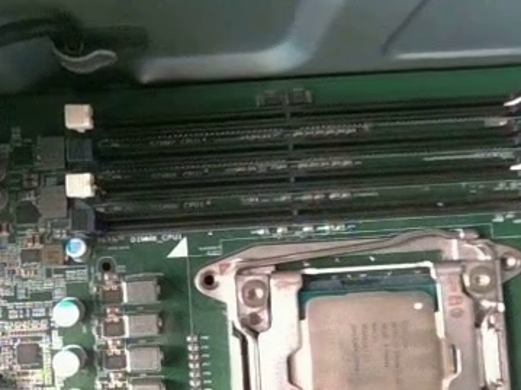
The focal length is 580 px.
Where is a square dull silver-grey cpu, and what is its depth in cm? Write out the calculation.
Location: (367, 344)
Edges: (231, 368), (505, 351)
Apparent span = √((505 - 231)² + (368 - 351)²) = 275 px
Real span ≈ 8.3 cm
Depth = focal length × real span / apparent span = 580 × 8.3 / 275 = 17.5 cm
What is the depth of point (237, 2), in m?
0.144
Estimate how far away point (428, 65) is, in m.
0.182
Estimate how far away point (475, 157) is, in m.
0.179
